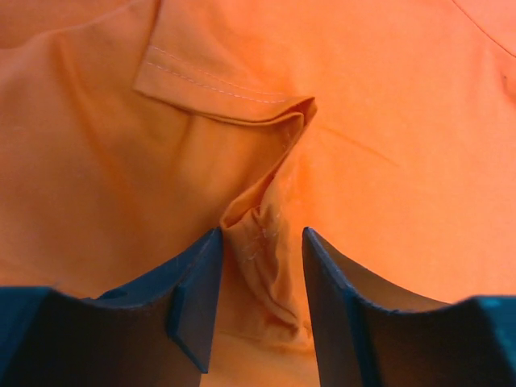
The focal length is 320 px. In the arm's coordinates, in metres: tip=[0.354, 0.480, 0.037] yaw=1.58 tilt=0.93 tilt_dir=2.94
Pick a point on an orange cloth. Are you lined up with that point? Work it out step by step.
Orange cloth: at (158, 125)
Going straight down, the gripper lands at: (261, 236)
Offset right in the image ≈ -0.048 m
Offset up in the image ≈ 0.051 m
Image right, in the arm's axes = (cos(yaw), sin(yaw)) = (cos(1.58), sin(1.58)) = (-0.009, 1.000)
Image up, in the arm's axes = (-sin(yaw), cos(yaw)) = (-1.000, -0.009)
Move = offset right × image right + offset up × image up = -0.048 × (-0.009, 1.000) + 0.051 × (-1.000, -0.009) = (-0.051, -0.048) m
New position = tip + move = (0.354, 0.480) + (-0.051, -0.048) = (0.303, 0.432) m
Length of the move = √((-0.051)² + (-0.048)²) = 0.070 m
Lined up (within 0.02 m)? 0.070 ≥ 0.02, so no
